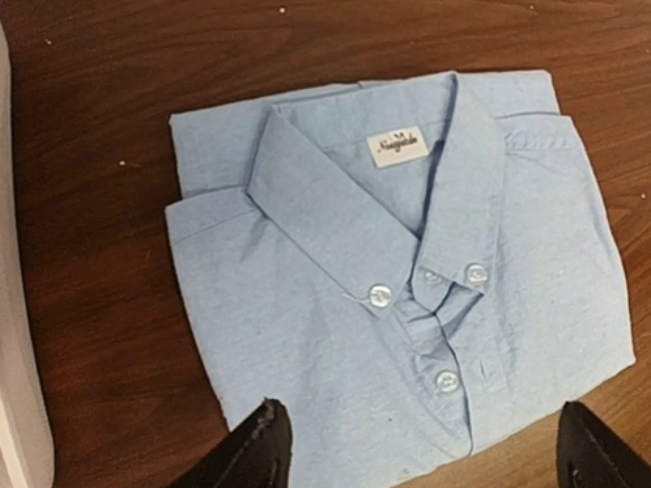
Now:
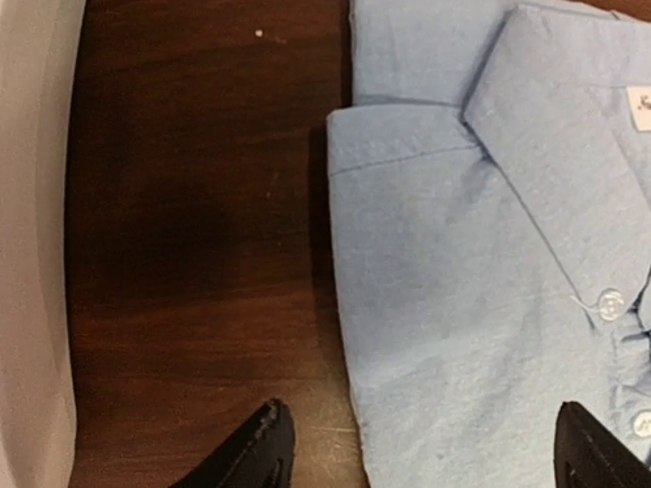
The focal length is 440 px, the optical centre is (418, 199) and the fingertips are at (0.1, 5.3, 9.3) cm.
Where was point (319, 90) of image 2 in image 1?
[166, 193]
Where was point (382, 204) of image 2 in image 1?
[202, 257]
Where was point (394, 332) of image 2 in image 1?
[223, 334]
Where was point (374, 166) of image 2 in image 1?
[193, 235]
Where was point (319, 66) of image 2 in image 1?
[162, 176]
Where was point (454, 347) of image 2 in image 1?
[267, 340]
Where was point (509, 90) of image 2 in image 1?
[269, 168]
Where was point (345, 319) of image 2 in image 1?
[196, 333]
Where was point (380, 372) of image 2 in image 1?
[221, 361]
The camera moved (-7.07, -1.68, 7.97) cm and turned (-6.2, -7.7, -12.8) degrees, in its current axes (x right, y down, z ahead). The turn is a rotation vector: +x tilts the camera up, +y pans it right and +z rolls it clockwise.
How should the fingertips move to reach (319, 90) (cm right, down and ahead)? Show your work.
Match in image 1: (166, 193)
Lens distortion: too large to triangulate
Estimated depth ≈ 15.9 cm
Right of the camera ≈ -3.7 cm
Down from the camera ≈ -4.1 cm
Offset = (right, down, depth) - fingertips = (-3.7, -4.1, 15.9) - (0.1, 5.3, 9.3) = (-3.8, -9.4, 6.6) cm
Between the fingers? no
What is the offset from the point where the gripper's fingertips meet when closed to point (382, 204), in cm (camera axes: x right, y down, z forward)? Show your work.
Match in image 1: (202, 257)
Lens distortion: too large to triangulate
Estimated depth ≈ 13.6 cm
Right of the camera = (x - centre x) * depth / focal length = (382 - 418) * 13.6 / 440 = -1.1 cm
Down from the camera = (y - centre y) * depth / focal length = (204 - 199) * 13.6 / 440 = 0.2 cm
Offset = (right, down, depth) - fingertips = (-1.1, 0.2, 13.6) - (0.1, 5.3, 9.3) = (-1.2, -5.1, 4.3) cm
Between the fingers? no
